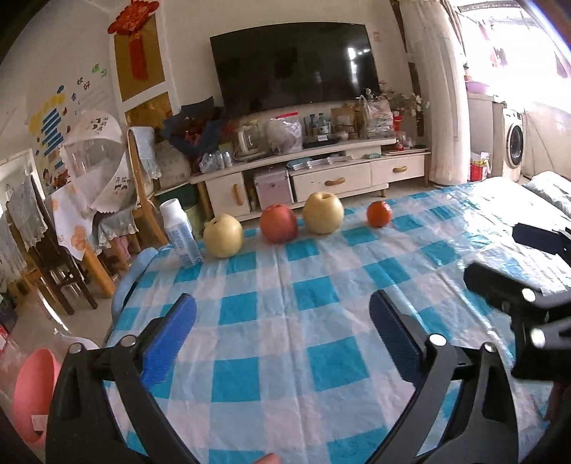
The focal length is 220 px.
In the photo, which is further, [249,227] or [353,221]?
[249,227]

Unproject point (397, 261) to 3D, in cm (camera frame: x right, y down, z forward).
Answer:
(17.9, 4.4, 30.6)

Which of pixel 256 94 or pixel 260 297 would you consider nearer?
pixel 260 297

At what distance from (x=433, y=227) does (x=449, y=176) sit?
1.499 meters

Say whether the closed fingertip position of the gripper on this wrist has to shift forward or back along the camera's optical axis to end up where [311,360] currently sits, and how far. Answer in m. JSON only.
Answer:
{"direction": "forward", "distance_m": 0.074}

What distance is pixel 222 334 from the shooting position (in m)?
0.255

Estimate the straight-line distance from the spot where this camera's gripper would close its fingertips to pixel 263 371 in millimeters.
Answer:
136

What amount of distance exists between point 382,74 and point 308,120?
80.8cm

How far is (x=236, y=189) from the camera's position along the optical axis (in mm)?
1351

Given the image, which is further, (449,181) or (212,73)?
(449,181)

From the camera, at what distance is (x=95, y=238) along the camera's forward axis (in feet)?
3.480

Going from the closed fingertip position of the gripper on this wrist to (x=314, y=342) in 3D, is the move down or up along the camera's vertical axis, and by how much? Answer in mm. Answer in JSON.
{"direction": "down", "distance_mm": 89}

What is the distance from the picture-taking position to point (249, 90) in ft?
4.218

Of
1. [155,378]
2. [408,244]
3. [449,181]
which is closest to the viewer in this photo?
[155,378]

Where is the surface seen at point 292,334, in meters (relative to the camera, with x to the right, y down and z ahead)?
(0.012, 0.121, 0.240)

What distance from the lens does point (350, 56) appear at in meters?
1.212

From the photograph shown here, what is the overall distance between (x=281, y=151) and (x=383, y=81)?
1112 mm

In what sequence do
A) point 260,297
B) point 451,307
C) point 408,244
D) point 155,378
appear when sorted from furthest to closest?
point 408,244, point 260,297, point 451,307, point 155,378

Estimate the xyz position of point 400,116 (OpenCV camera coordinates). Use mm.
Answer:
(907, -891, 1322)

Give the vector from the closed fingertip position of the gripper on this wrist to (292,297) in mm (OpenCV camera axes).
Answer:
(15, 54, 165)

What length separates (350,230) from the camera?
414 millimetres

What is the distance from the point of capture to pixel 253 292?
31.8 centimetres

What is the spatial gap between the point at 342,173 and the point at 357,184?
146mm

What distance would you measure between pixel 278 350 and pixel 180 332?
16.7 cm

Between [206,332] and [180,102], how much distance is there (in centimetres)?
162.3

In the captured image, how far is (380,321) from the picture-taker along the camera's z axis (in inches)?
3.71

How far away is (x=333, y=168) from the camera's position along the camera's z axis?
136.4 cm
